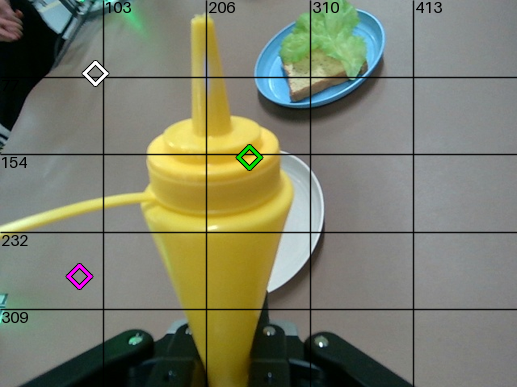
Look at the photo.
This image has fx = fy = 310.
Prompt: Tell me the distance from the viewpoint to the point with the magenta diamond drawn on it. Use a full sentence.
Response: The camera is separated from the point with the magenta diamond drawn on it by 19.1 inches.

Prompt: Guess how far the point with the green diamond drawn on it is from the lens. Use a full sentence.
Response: Relative to the camera, the point with the green diamond drawn on it sits at a depth of 3.1 inches.

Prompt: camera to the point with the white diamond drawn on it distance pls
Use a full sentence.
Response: The camera sees the point with the white diamond drawn on it at a depth of 30.9 inches.

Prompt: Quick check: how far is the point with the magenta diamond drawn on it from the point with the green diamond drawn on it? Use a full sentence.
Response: The point with the magenta diamond drawn on it and the point with the green diamond drawn on it are 20.2 inches apart.

